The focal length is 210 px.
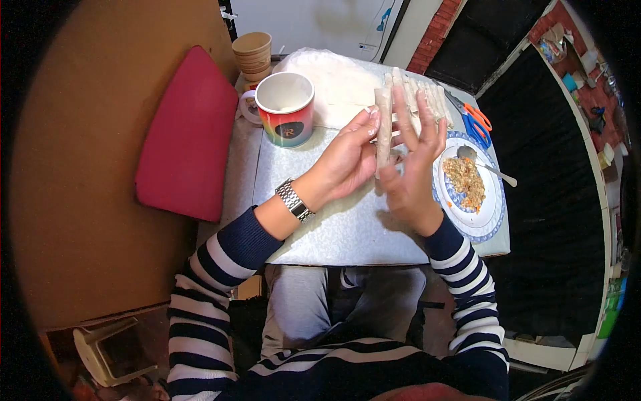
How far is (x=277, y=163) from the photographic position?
314 millimetres

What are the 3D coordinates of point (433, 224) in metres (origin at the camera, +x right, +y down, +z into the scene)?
(0.146, 0.029, 0.237)

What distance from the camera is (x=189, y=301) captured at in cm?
18.1

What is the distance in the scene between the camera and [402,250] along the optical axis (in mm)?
294

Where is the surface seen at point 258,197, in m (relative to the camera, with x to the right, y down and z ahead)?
(-0.093, -0.007, 0.298)

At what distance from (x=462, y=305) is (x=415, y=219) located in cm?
20.5

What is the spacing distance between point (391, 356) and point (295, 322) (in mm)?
203

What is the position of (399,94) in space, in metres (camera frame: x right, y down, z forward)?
(0.079, -0.109, 0.176)

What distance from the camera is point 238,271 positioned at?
0.228m

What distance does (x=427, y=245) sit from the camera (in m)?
0.284

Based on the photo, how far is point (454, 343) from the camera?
0.201 meters

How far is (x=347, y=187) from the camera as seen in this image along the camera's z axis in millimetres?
245

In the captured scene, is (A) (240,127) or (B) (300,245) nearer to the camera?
(B) (300,245)

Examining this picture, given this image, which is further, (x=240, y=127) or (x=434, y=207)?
(x=240, y=127)

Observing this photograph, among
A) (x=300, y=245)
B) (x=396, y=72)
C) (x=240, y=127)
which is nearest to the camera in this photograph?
(x=300, y=245)

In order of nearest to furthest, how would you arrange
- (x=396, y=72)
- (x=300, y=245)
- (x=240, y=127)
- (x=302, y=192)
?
1. (x=302, y=192)
2. (x=300, y=245)
3. (x=240, y=127)
4. (x=396, y=72)

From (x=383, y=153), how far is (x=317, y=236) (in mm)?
145

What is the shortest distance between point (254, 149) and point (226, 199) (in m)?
0.093

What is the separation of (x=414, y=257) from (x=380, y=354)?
15.8 centimetres

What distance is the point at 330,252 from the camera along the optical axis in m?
0.286

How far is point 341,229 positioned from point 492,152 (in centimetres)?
42.5

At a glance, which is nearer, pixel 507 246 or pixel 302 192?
pixel 302 192

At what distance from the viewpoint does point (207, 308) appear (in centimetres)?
18.4
